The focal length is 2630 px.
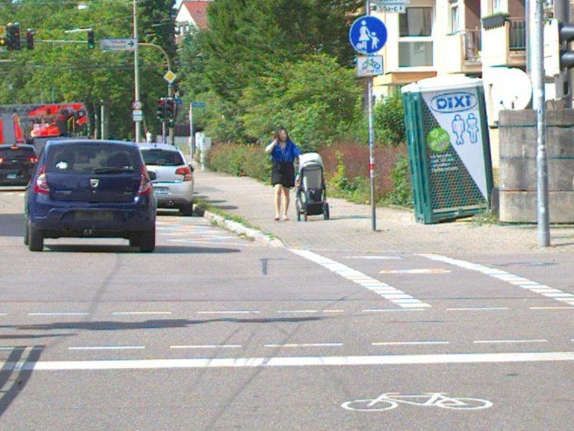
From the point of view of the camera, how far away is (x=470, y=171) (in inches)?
1661

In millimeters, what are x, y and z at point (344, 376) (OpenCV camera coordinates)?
(351, 968, 16010)

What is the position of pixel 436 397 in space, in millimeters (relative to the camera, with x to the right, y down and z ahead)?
(832, 1008, 14651)

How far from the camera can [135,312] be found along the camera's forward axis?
72.5 ft

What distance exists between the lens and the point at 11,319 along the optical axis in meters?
21.1

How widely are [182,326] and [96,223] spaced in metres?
14.4

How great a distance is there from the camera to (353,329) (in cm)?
1967

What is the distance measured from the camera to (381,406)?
1429cm

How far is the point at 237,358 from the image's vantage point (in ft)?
56.1

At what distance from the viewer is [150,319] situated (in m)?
21.1

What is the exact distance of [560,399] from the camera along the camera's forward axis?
1452cm

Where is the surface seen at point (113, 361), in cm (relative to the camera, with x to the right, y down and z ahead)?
(-112, 94, 1704)

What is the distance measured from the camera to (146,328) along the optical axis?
65.9 ft
